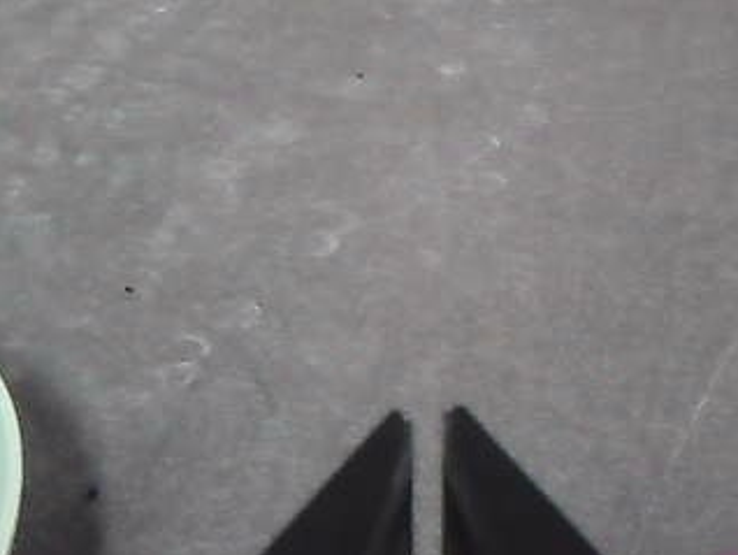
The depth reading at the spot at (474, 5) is 51.3 cm.
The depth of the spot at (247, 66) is 46.7 cm.
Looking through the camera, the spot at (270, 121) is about 42.5 cm away.
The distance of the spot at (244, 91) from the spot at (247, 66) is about 2.6 cm.
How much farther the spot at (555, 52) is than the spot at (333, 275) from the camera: 12.6 cm.
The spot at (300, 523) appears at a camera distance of 9.6 cm.
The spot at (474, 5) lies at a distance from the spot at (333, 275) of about 22.6 cm.
